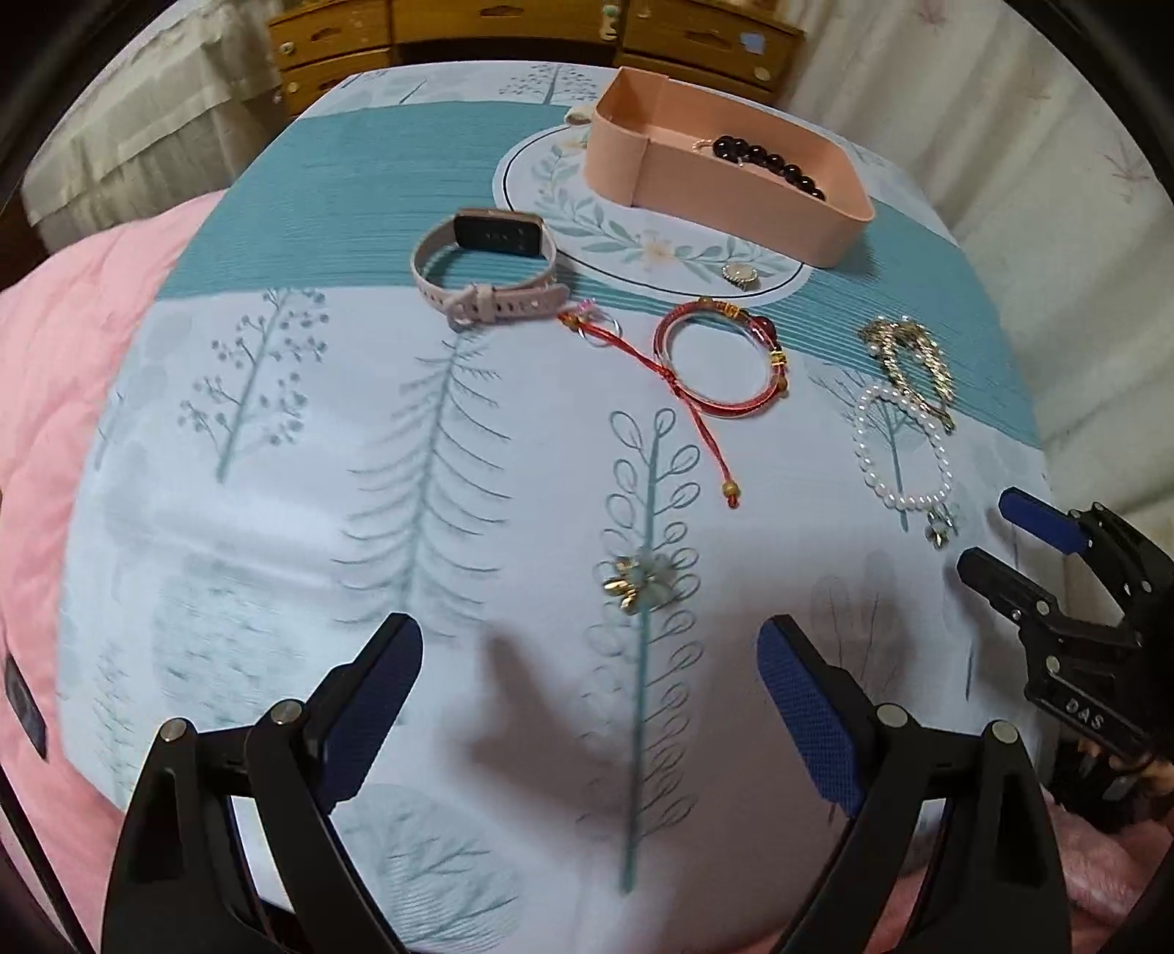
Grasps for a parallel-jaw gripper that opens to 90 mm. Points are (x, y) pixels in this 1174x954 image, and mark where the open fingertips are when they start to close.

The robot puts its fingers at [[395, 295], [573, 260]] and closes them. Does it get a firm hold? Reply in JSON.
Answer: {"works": true}

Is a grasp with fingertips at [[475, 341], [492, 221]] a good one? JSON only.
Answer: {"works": true}

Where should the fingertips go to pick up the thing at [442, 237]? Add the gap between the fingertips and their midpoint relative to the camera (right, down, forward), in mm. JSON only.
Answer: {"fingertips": [[391, 285], [577, 261]], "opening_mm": 88, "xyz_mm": [-46, -104, 185]}

